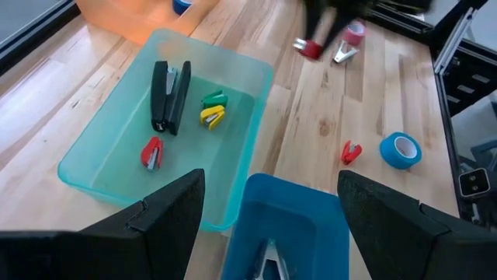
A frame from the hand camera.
Q1. Looking at this shot, is the teal bin @ (102, 169) on the left side of the fingertips?
A: No
B: Yes
A1. B: Yes

Q2. Which lateral direction in the image, right or left, should the deep blue bin @ (290, 213) be shifted to align with the gripper?
A: right
B: left
A2. B: left

Q3. If the robot picked up the teal bin @ (102, 169), which way would it have to carry it in the image to reach the deep blue bin @ (290, 213), down or up?
A: down
B: up
A3. A: down

